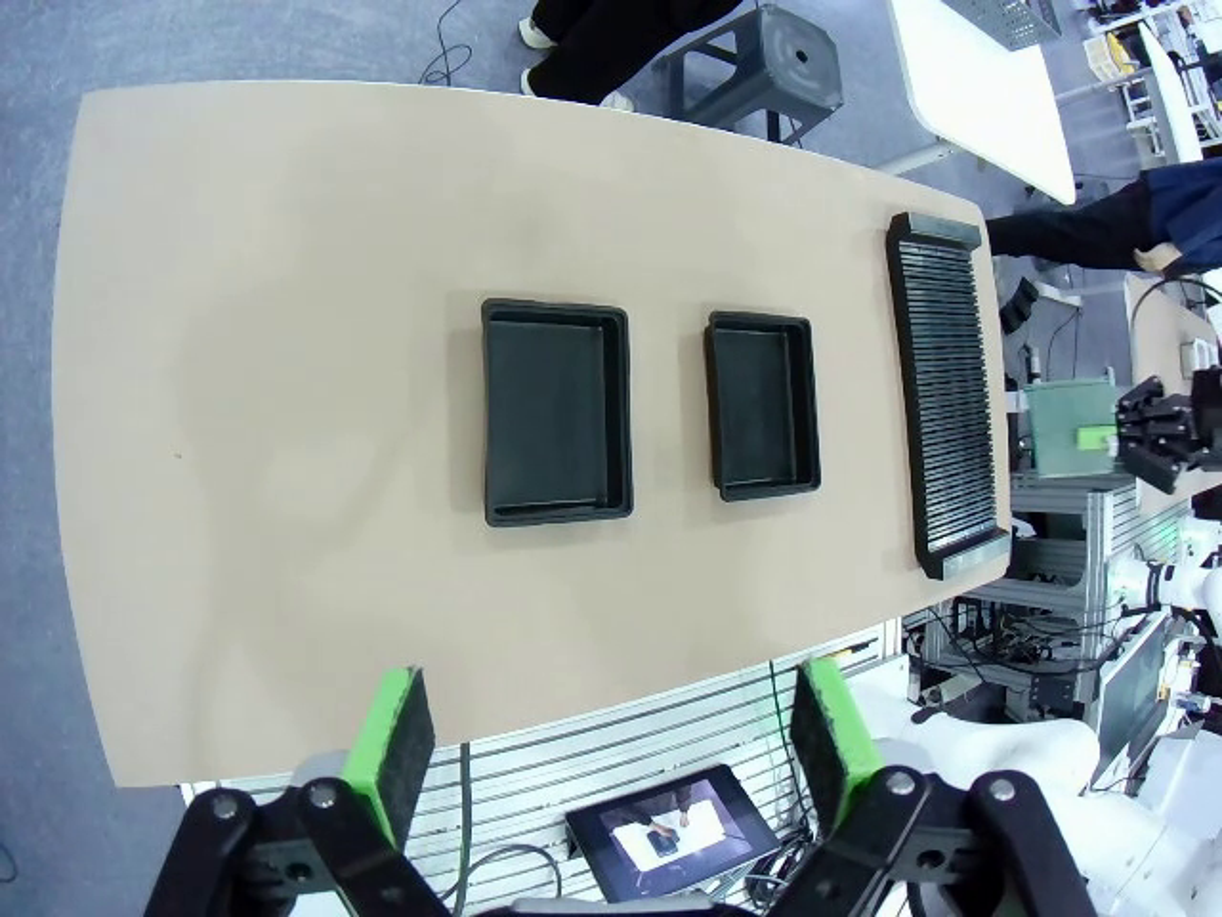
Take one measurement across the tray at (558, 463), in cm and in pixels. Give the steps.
Physical span ≈ 12.6 cm
Opposite edges: (488, 413), (627, 412)
Span in pixels = √((627 − 488)² + (413 − 412)²) = 139 px
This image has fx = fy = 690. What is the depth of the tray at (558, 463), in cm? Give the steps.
Depth = focal length × physical span ÷ span in pixels = 690 × 12.6 ÷ 139 = 62.5 cm
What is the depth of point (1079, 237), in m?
1.75
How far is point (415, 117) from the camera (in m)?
0.55
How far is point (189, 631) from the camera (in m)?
0.47
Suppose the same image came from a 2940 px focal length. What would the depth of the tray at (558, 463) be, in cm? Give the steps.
Depth = focal length × physical span ÷ span in pixels = 2940 × 12.6 ÷ 139 = 266.5 cm
